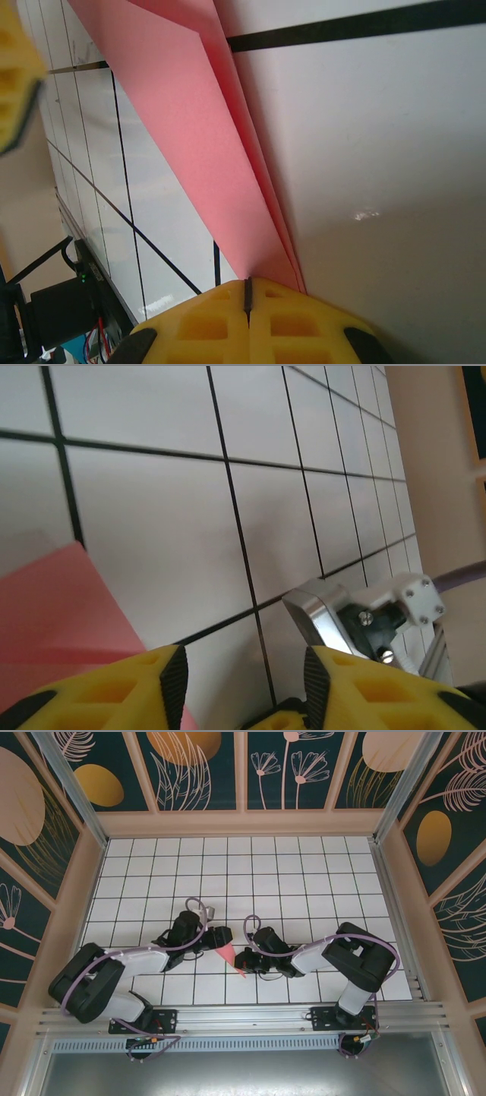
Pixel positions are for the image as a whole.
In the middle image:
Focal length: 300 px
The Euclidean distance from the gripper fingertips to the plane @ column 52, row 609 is 76 mm.
